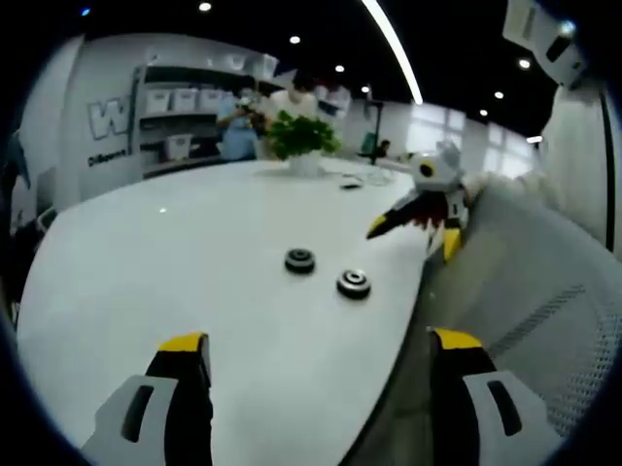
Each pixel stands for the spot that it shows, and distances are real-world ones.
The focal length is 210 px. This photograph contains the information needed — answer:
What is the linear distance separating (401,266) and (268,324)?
0.232m

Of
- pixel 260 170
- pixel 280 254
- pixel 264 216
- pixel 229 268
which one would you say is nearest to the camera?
pixel 229 268

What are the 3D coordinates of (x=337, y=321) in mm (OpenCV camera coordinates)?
(24, 90, 209)

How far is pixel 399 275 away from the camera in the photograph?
0.296 m

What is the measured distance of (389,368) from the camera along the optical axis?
157 mm

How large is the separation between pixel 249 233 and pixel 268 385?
28.0 centimetres

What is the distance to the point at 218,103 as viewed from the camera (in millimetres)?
1777

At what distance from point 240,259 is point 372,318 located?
0.201m

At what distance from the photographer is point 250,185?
68.5cm

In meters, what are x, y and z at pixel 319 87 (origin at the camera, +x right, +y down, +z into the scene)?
(0.074, -2.849, 3.166)

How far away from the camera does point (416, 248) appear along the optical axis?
1.261 ft

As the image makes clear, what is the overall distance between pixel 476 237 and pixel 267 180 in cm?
74.2

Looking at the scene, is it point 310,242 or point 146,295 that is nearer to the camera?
point 146,295

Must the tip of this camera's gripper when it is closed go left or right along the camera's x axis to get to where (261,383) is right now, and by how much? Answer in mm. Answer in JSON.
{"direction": "left", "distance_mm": 47}

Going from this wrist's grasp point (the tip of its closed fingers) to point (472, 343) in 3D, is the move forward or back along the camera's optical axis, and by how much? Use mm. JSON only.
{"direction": "back", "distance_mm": 39}

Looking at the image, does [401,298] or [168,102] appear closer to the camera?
[401,298]

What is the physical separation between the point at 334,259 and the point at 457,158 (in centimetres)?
25.2

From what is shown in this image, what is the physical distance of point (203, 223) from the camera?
38.6 cm

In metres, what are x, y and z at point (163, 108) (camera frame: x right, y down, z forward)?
(-1.529, -1.311, 1.344)

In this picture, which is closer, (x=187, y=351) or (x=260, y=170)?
(x=187, y=351)

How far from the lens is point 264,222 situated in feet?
1.365

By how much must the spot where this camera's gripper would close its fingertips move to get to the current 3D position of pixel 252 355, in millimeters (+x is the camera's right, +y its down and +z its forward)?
(-60, 48, 43)

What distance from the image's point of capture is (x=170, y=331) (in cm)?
15.8

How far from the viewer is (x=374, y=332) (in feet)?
0.648

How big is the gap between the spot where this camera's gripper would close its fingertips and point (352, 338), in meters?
0.092

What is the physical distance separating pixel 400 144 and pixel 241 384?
16.061 feet

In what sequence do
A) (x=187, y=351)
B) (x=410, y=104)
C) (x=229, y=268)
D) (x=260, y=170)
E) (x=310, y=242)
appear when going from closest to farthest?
(x=187, y=351) → (x=229, y=268) → (x=310, y=242) → (x=260, y=170) → (x=410, y=104)
